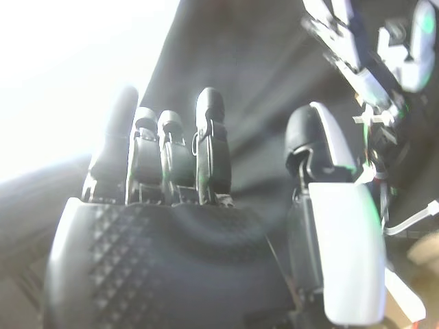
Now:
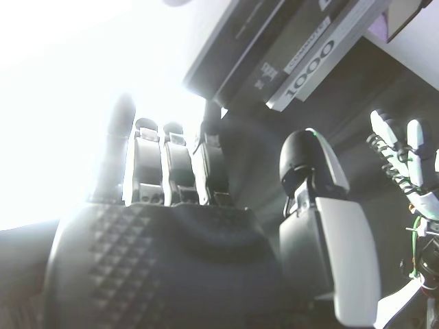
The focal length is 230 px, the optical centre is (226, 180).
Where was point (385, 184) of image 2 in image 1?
[345, 89]
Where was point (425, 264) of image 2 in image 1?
[375, 153]
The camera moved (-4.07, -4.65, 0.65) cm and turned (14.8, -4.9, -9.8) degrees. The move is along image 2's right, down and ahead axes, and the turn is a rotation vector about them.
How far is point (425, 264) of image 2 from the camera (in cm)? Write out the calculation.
In image 1: (375, 153)
Lens distortion: too large to triangulate
Depth by eye ≈ 47.6 cm
